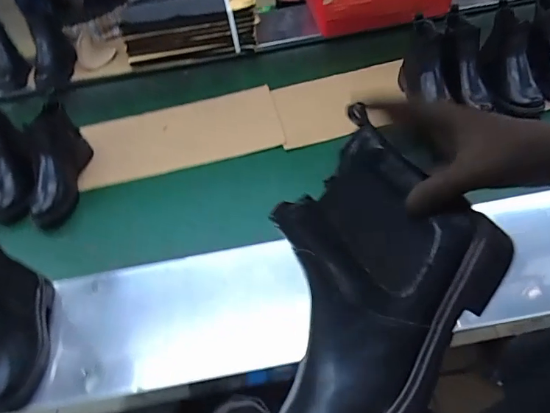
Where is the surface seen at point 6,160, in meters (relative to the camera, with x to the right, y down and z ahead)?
(-0.566, -0.096, 0.926)

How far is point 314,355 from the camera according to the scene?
0.333 meters

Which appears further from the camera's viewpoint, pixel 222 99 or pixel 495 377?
pixel 222 99

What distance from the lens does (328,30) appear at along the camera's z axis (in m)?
1.248

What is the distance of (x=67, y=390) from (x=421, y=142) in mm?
619

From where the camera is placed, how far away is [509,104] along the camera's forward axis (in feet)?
3.167

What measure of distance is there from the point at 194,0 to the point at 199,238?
0.651 metres

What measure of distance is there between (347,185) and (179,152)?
955mm

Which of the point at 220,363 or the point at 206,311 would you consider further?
the point at 206,311

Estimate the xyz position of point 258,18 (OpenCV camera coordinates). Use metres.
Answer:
(-0.045, -0.524, 1.223)

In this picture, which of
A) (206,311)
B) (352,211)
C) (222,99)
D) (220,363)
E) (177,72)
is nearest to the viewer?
(352,211)

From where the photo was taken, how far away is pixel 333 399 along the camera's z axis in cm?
32.3

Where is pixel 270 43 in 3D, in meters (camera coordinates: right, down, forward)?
(-0.013, -0.477, 1.282)

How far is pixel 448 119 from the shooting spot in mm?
367

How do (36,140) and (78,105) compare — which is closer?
(36,140)

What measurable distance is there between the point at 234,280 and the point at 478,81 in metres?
0.673

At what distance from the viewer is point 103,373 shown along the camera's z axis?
0.677m

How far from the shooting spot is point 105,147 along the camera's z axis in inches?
46.57

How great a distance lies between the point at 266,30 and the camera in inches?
49.87

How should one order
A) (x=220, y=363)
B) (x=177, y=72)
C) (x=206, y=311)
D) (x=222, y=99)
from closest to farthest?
(x=220, y=363) < (x=206, y=311) < (x=222, y=99) < (x=177, y=72)

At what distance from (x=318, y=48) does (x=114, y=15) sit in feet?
2.258

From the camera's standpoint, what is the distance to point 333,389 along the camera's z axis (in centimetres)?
32.5

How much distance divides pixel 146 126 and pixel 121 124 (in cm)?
6.3
